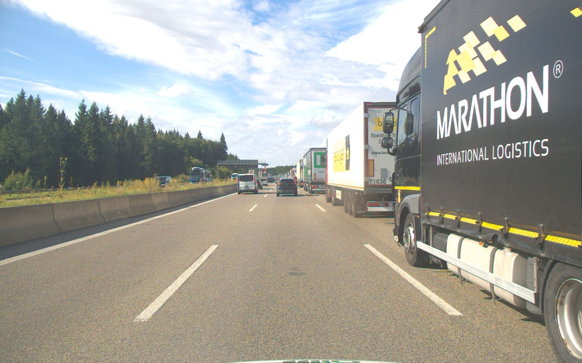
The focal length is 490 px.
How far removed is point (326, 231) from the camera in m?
14.1

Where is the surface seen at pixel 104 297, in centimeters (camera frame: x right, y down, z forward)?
(-244, 145, 626)

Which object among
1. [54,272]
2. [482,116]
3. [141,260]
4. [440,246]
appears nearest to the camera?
[482,116]

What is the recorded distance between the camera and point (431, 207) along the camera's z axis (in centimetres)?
738

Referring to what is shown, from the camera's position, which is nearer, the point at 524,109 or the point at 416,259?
the point at 524,109

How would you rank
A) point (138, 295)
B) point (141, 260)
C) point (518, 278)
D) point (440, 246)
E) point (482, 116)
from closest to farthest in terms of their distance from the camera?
1. point (518, 278)
2. point (482, 116)
3. point (138, 295)
4. point (440, 246)
5. point (141, 260)

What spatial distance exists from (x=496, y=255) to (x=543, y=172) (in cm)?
134

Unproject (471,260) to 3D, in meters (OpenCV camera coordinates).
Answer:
(2.17, 0.97, 6.07)

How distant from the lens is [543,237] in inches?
164

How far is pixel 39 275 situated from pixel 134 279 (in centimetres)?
156

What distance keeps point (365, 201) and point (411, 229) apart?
1032cm

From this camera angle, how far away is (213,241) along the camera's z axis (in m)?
12.0

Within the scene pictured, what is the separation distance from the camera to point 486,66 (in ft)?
18.2

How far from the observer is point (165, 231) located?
46.6 feet

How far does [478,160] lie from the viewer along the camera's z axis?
18.1ft

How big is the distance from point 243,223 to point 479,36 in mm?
11943

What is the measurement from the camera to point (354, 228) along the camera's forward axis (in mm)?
14987

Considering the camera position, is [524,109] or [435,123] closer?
[524,109]

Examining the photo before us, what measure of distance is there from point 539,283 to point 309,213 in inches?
657

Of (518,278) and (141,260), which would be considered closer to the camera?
(518,278)

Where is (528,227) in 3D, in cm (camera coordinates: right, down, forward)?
(215, 43, 452)

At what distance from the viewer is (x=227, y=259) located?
9375 millimetres

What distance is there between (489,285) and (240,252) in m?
5.76
